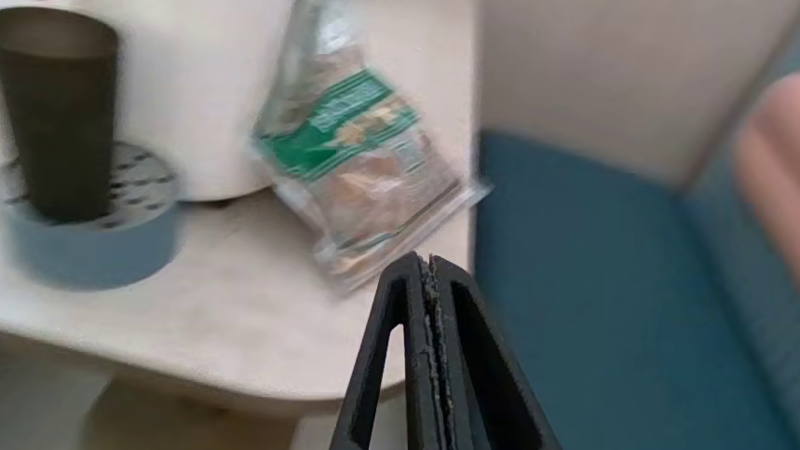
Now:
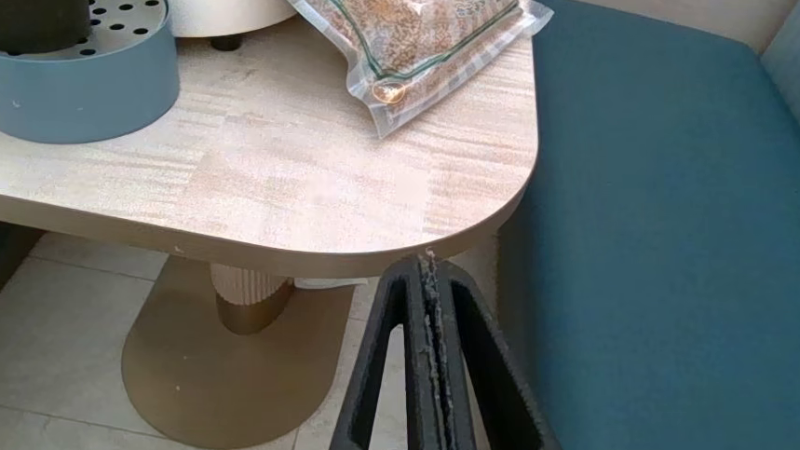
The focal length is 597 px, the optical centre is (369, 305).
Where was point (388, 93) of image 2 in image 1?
[346, 263]
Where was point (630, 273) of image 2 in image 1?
[555, 391]
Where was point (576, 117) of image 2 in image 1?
[518, 243]
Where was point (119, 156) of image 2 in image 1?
[124, 303]
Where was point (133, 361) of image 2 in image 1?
[92, 441]
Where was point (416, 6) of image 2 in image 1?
[373, 193]
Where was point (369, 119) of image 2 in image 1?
[329, 281]
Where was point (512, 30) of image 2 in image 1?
[454, 202]
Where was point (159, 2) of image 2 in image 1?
[169, 179]
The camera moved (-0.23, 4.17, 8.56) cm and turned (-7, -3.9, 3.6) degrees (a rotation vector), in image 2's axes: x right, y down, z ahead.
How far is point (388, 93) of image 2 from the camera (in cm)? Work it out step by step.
Same point in image 1: (346, 263)
Lens distortion: small
Corrected for the turn = (346, 263) rotated by (7, 3.9, -3.6) degrees = (382, 189)
Disparity in y = 189 - 93 = 96 px
Pixels from centre = 189 - 305 = -116 px
Depth = (focal length × move down - pixels from centre × move ahead) / disparity = (597 × 4.17 - (-116) × 8.56) / 96 = (2489.49 - (-992.96)) / 96 = 3482.45 / 96 = 36.3 cm
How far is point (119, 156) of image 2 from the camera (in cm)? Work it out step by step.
Same point in image 1: (124, 303)
Lens distortion: small
Corrected for the turn = (124, 303) rotated by (7, 3.9, -3.6) degrees = (167, 245)
Disparity in y = 245 - 156 = 89 px
Pixels from centre = 245 - 305 = -60 px
Depth = (focal length × move down - pixels from centre × move ahead) / disparity = (597 × 4.17 - (-60) × 8.56) / 89 = (2489.49 - (-513.6)) / 89 = 3003.09 / 89 = 33.7 cm
